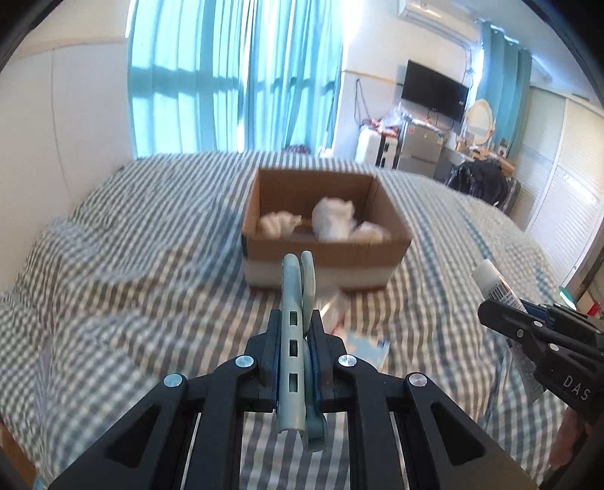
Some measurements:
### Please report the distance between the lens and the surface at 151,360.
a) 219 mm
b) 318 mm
a

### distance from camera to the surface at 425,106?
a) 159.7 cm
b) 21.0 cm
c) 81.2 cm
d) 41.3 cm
a

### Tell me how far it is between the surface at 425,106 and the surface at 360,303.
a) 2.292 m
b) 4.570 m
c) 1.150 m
a

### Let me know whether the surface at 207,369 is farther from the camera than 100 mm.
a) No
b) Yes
b

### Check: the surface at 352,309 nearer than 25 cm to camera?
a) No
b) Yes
a

